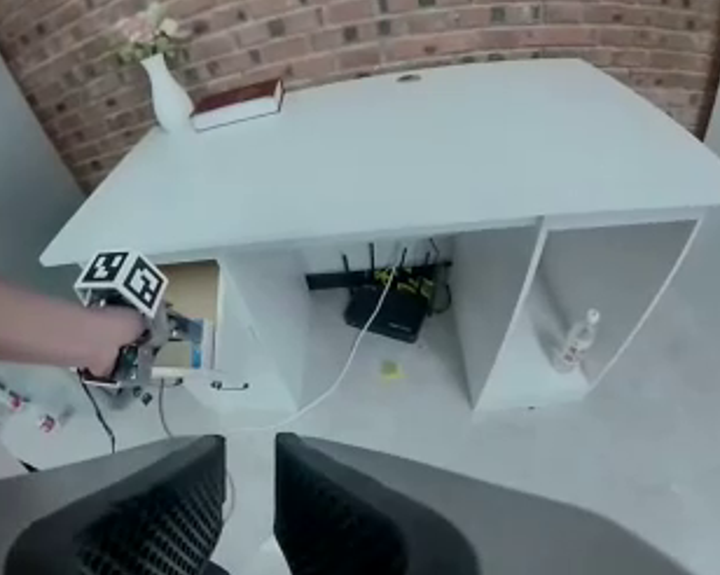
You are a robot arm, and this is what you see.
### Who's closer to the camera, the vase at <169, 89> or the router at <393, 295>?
The nearer one is the vase.

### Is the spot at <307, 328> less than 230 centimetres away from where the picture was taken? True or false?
True

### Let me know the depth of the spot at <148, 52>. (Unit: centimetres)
Its depth is about 68.2 centimetres.

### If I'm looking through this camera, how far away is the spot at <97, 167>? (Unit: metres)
1.004 metres from the camera.

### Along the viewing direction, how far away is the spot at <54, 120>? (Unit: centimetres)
Roughly 83.5 centimetres from the viewpoint.

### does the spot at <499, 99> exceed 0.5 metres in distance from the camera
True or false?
True

